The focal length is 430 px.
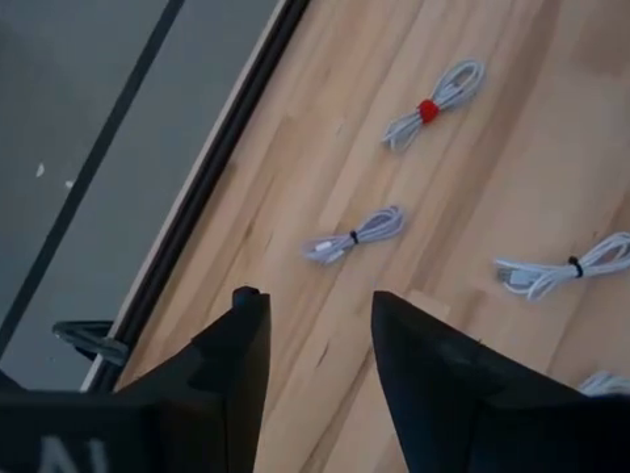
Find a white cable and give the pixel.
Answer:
(355, 235)

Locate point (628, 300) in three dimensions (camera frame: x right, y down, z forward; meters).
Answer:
(0.276, 0.056, 0.389)

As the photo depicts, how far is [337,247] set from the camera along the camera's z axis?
0.45 m

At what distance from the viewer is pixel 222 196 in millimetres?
504

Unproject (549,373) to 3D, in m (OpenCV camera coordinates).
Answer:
(0.210, 0.124, 0.391)

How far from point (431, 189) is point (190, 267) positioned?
0.933ft

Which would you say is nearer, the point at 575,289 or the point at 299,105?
the point at 575,289

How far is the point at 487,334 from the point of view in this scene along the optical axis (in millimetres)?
409

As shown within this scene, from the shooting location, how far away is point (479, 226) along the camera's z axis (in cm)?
43.0

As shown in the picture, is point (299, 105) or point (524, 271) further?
point (299, 105)

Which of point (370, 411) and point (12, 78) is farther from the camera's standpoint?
point (12, 78)

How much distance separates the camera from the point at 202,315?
48.1 cm

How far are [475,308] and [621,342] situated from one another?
0.12 meters

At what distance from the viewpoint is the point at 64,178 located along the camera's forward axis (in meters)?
1.75

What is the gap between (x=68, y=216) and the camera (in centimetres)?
169.9

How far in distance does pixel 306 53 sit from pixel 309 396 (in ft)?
1.29

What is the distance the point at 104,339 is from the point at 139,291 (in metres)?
0.07

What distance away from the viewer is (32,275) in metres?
1.69
